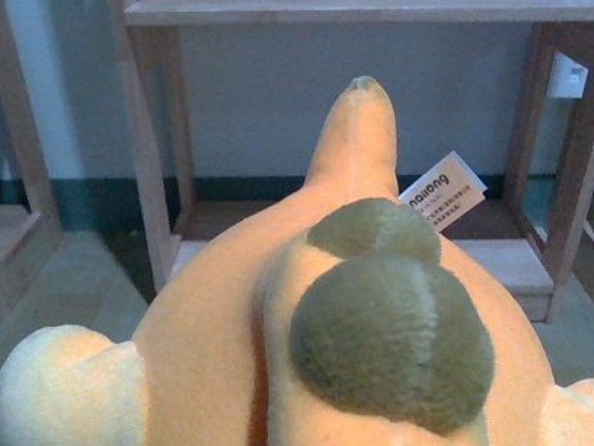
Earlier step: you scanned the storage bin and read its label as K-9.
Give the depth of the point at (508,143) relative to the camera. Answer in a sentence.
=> I'd estimate 1159 mm.
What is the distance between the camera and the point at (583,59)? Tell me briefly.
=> 828 mm from the camera.
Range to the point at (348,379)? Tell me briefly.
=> Somewhere near 66 mm.
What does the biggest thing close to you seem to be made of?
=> It seems to be made of soft, fuzzy plush fabric.
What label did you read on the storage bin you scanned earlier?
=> K-9
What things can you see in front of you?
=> I can see a large toy with a printed tag, and a table behind it.
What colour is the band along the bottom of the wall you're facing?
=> Dark green
